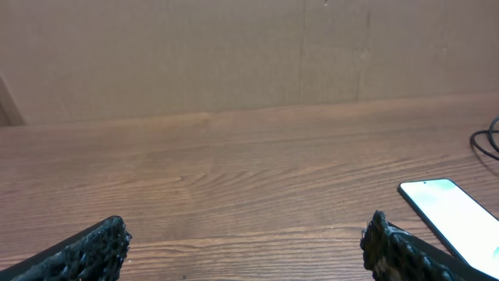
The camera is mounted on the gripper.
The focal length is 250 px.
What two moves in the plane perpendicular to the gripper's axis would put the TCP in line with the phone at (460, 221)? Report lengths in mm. right 243 millimetres; down 138 millimetres
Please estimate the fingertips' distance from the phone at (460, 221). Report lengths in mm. 317 millimetres
